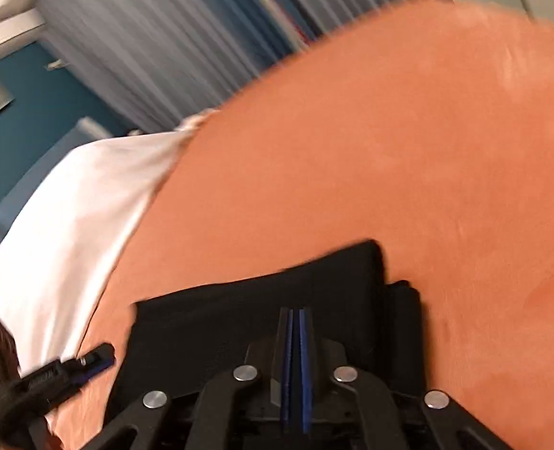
**Question:** From the camera, how far is the point at (60, 189)? Round it.
**Answer:** 0.81 meters

**Question:** From the camera, how far is the point at (324, 198)? Round it.
**Answer:** 0.31 meters

**Question:** From the camera, how far is the point at (502, 371)? Round it.
**Answer:** 0.10 meters

**Question:** From the camera, how far is the point at (126, 151)? Round it.
**Answer:** 1.03 meters

**Question:** From the camera, how far is the point at (351, 49)? Round it.
**Answer:** 0.72 meters

**Question:** From the camera, how far is the point at (211, 184)? Round it.
**Answer:** 0.59 meters

**Question:** How far is the point at (126, 151) away from the point at (424, 196)? Round it.
**Answer:** 1.11 meters

**Question:** From where this photo was taken, how far away is the point at (424, 196)? Round it.
**Answer:** 0.22 meters

